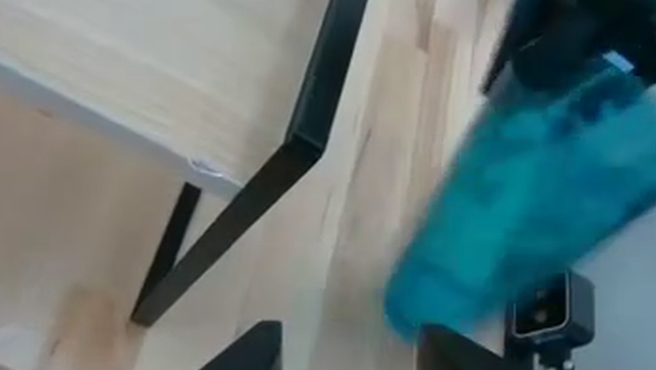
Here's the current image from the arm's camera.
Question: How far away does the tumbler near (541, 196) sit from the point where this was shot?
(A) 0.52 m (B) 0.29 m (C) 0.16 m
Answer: (B)

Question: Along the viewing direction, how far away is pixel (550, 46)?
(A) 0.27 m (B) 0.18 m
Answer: (A)

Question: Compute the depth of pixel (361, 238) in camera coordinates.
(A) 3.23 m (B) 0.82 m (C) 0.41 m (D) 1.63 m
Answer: (C)

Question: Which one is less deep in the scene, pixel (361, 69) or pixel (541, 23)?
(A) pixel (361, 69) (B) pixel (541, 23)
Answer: (B)

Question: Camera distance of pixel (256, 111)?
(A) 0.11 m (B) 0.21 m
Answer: (B)

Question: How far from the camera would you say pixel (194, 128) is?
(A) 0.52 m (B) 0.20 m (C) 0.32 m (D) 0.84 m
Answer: (B)

